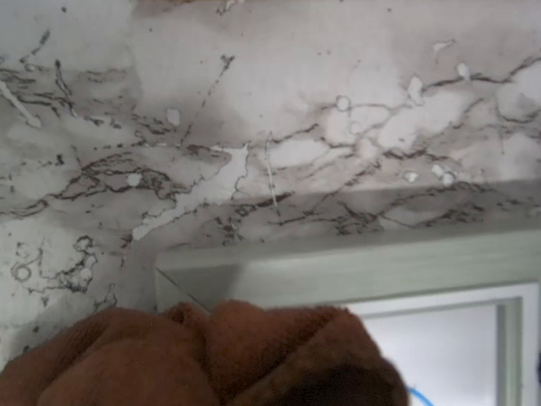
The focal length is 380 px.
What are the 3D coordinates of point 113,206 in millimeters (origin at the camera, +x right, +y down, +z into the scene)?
(-52, 1, 118)

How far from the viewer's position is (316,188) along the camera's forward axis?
0.442ft

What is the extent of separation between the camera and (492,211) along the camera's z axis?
0.15 m

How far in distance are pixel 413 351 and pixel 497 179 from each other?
6.4 cm

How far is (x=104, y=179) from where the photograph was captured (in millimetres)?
116

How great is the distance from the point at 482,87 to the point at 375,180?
0.05 m

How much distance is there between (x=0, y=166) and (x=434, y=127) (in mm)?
146

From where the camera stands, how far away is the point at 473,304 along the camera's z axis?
5.50 inches

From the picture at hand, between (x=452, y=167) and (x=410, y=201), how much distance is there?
18mm

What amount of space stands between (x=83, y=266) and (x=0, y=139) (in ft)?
0.15

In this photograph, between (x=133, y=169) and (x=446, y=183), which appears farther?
(x=446, y=183)

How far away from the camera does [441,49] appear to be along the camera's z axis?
0.14m

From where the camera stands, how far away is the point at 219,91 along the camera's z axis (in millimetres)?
123

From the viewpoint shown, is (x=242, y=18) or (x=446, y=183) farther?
(x=446, y=183)

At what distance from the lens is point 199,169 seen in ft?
0.41

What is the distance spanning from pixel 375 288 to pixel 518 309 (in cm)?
5.2

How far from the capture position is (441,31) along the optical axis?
5.51 inches

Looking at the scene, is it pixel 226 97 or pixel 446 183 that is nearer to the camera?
pixel 226 97

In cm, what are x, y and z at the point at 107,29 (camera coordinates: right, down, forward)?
(-5.1, -5.1, 11.2)

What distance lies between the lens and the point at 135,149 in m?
0.12

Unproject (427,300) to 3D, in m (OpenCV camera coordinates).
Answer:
(0.048, 0.029, 0.132)
